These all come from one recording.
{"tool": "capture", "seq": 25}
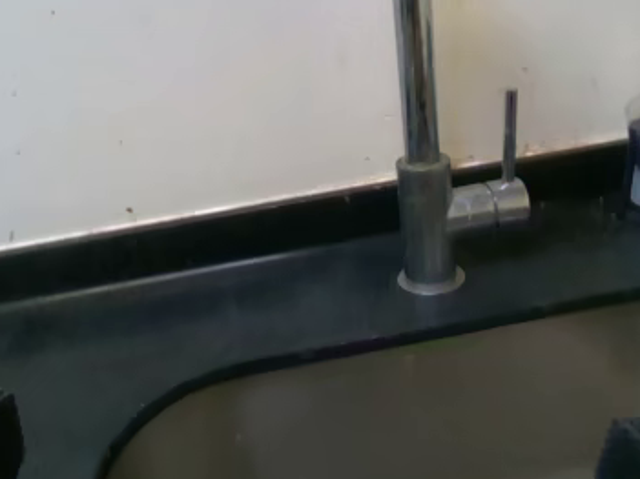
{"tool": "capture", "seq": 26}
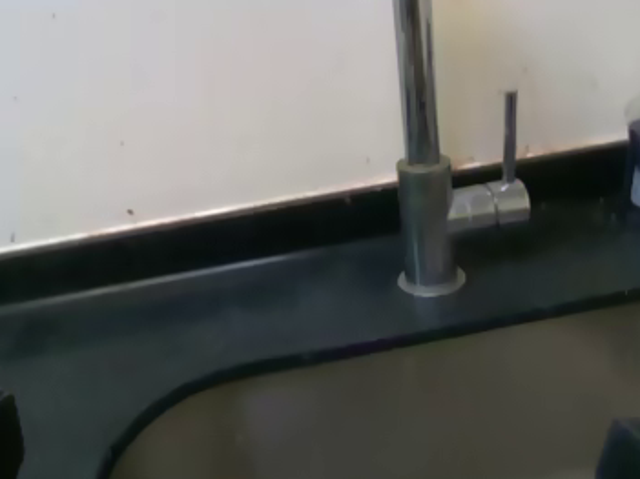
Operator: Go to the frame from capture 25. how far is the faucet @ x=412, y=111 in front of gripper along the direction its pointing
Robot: 32.8 centimeters
